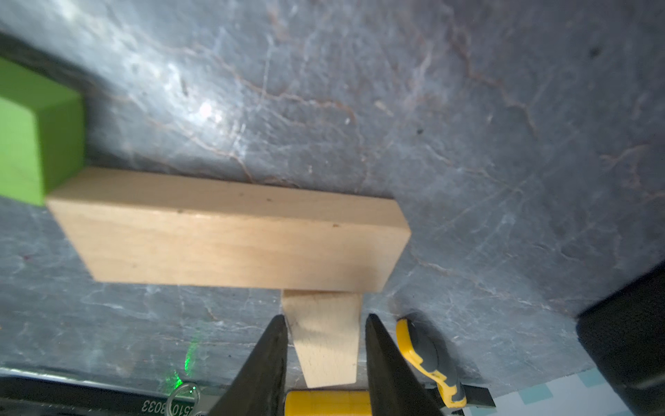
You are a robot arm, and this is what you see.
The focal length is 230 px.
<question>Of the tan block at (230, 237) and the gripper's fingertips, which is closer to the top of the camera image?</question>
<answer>the tan block at (230, 237)</answer>
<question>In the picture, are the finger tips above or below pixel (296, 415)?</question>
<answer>above</answer>
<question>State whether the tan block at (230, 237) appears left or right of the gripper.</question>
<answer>left</answer>
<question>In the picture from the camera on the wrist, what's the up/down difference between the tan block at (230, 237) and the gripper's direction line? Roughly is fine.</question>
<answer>up: 52mm</answer>
